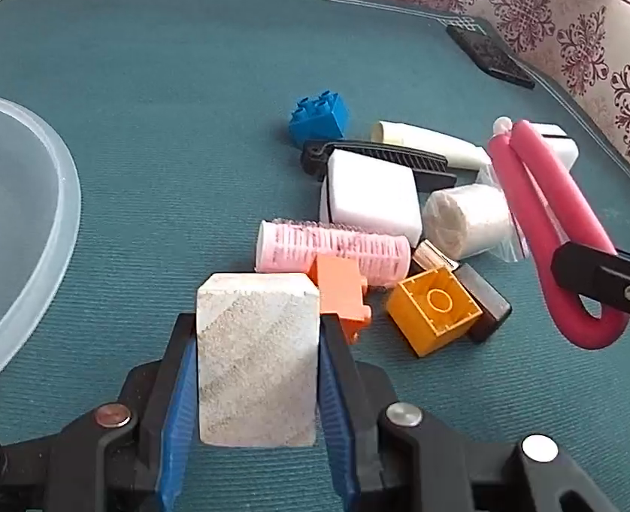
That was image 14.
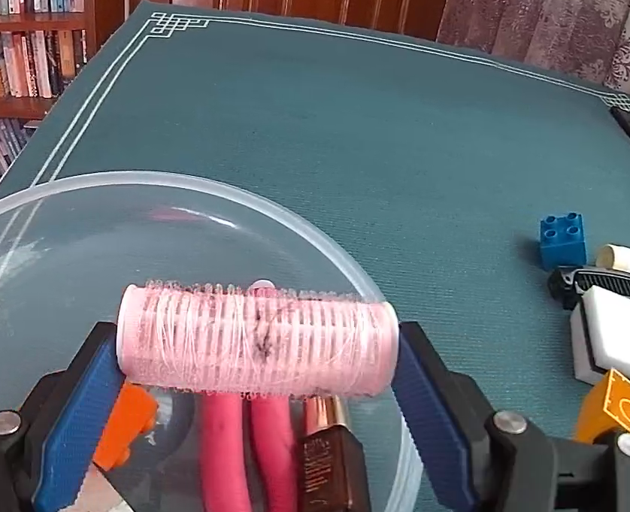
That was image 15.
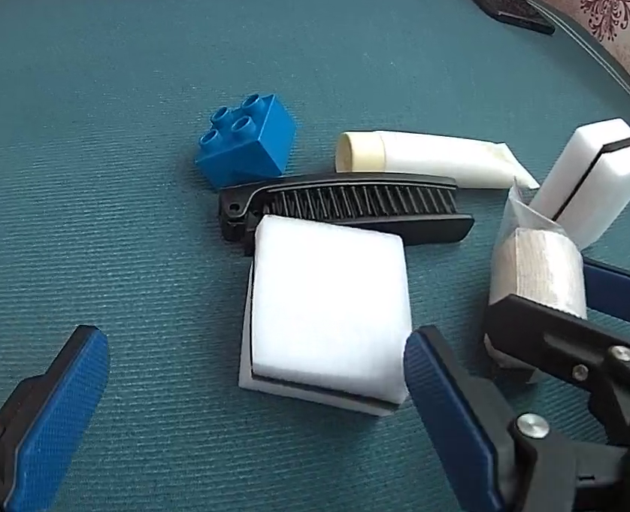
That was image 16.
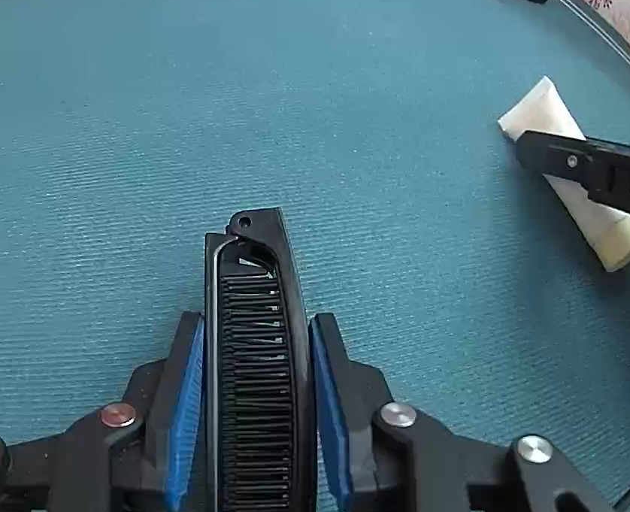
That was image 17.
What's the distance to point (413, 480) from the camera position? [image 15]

140 mm.

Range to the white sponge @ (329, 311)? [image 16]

130 mm.

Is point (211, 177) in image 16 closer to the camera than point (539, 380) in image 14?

Yes.

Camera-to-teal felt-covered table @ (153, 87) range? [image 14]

308 mm.

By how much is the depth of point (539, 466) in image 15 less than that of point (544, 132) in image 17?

118 mm.

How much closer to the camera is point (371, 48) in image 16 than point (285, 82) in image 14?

78 mm.

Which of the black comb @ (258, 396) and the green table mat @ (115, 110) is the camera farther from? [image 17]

The green table mat.

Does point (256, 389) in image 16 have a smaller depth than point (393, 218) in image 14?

Yes.

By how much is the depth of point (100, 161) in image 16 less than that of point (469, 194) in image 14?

55 mm.

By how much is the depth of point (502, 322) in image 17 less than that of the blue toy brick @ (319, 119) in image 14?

117 mm.

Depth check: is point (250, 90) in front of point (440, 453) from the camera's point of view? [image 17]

No.

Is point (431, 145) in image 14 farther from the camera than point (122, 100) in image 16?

Yes.

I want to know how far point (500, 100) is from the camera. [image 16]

266 mm.

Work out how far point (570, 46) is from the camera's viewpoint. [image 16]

360 mm.

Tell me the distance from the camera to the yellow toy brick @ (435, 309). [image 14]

201 mm.

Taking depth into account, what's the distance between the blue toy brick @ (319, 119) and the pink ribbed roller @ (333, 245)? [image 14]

105 mm.

